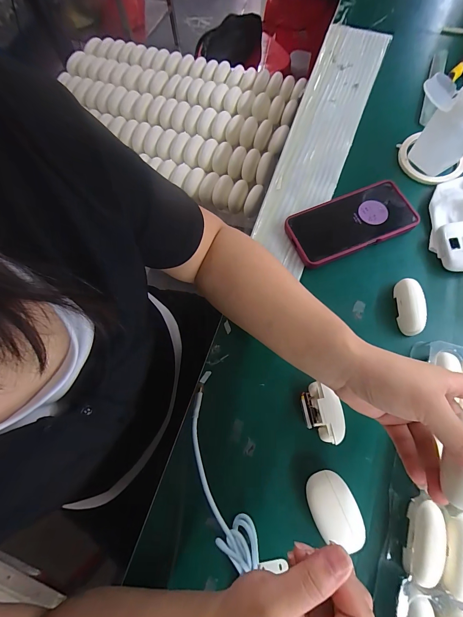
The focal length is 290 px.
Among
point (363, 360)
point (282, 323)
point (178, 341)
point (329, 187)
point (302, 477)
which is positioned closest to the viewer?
point (363, 360)

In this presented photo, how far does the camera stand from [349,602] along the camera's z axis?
0.583 feet

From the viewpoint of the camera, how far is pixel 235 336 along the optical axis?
14.35 inches

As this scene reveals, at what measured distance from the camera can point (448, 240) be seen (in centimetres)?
36.8

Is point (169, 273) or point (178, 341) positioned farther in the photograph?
point (178, 341)

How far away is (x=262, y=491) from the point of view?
30.5 centimetres

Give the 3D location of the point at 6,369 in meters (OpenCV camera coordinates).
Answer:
(-0.149, 0.040, 0.194)

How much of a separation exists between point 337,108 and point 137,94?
44.8 centimetres

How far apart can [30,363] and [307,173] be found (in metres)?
0.410

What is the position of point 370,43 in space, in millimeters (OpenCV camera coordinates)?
(241, -461, 512)

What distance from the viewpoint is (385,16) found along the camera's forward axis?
533mm

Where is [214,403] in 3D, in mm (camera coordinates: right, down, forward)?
(-19, 110, 339)

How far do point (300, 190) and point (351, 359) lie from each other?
0.281m

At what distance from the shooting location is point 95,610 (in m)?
0.248

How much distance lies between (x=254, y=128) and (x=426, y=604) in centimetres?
71.6

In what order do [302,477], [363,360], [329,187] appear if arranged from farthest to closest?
[329,187] > [302,477] > [363,360]

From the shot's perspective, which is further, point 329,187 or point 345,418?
point 329,187

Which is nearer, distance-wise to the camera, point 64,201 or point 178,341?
point 64,201

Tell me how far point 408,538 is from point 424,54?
720 mm

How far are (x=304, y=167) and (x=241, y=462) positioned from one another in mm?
405

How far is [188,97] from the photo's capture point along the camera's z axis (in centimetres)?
63.4

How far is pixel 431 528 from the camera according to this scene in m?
0.269

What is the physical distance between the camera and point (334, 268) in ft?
1.287
